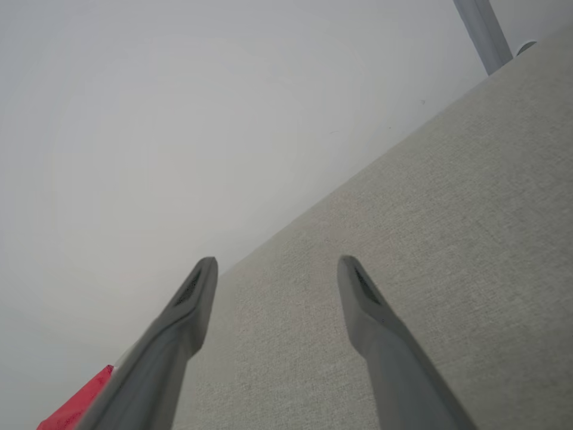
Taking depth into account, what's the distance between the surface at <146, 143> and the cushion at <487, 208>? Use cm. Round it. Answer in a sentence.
The surface at <146, 143> and the cushion at <487, 208> are 51 cm apart.
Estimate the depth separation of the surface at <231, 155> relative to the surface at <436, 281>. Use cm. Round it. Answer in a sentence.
The surface at <231, 155> sits deeper in the scene than the surface at <436, 281>, by 32 cm.
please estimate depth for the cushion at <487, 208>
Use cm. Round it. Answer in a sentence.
In camera coordinates, the cushion at <487, 208> has a depth of 22 cm.
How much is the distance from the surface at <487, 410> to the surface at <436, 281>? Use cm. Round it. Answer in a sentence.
A string stretched from the surface at <487, 410> to the surface at <436, 281> would measure 8 cm.
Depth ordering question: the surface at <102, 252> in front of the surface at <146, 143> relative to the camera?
No.
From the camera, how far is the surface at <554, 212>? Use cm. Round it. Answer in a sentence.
The distance between the camera and the surface at <554, 212> comes out to 19 cm.
